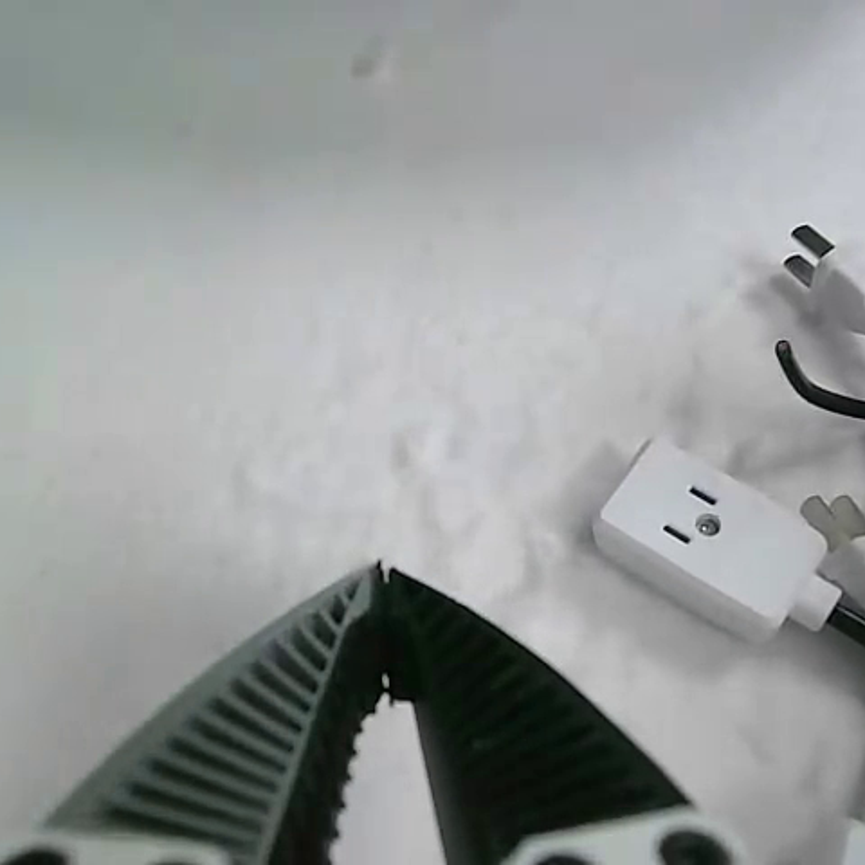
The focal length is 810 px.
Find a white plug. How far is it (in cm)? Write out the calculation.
Position in the image: (682, 523)
Opposite edges: (688, 608), (758, 490)
Span in the image = √((758 − 688)² + (608 − 490)²) = 137 px
Real span ≈ 3.4 cm
Depth = focal length × real span ÷ span in the image = 810 × 3.4 ÷ 137 = 20.1 cm
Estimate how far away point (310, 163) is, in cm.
32.8
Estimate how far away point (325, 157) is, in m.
0.33
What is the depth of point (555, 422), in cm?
24.2
